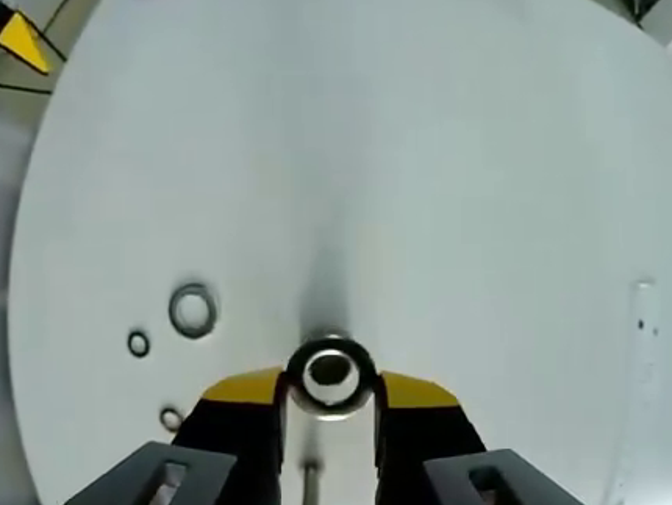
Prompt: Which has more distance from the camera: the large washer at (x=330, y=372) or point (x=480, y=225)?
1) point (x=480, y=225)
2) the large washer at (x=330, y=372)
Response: 1)

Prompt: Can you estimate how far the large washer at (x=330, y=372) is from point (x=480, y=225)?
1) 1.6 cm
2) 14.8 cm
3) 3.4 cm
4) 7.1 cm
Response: 2)

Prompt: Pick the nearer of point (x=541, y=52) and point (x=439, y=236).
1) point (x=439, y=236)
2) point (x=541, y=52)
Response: 1)

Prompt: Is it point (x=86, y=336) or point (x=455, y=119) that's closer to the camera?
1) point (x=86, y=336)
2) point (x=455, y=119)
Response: 1)

